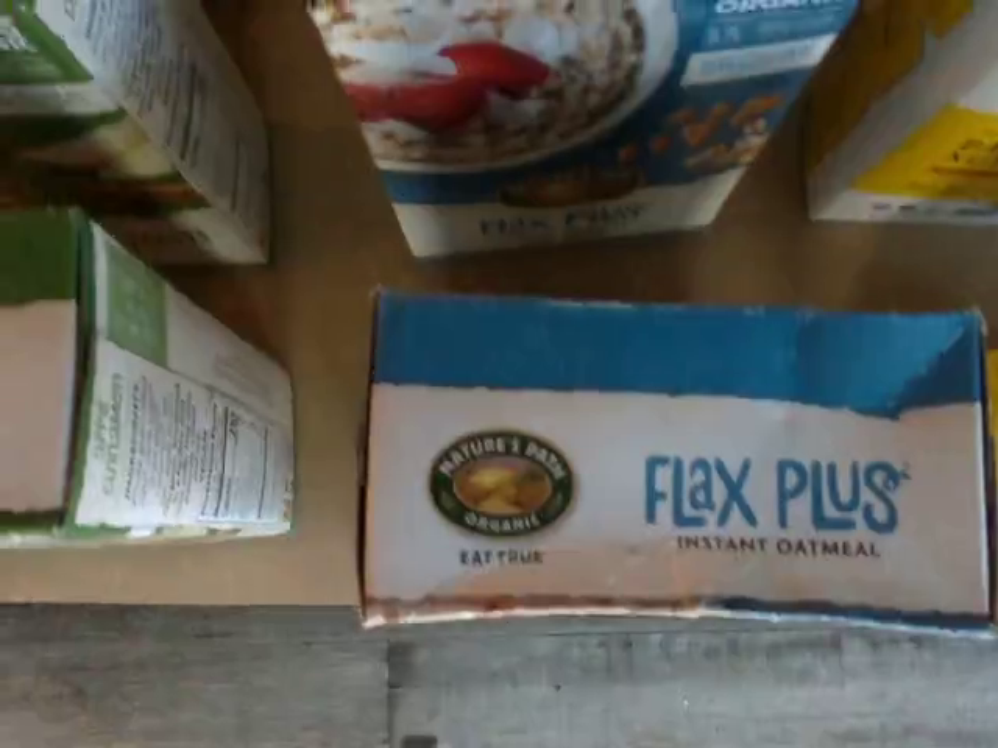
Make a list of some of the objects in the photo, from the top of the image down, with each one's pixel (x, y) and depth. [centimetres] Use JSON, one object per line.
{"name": "green white food box", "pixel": [136, 114], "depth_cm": 25.2}
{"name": "blue oatmeal box", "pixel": [485, 123], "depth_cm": 25.7}
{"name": "green white food box", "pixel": [131, 412], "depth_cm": 20.7}
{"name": "blue oatmeal box", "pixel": [526, 457], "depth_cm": 18.8}

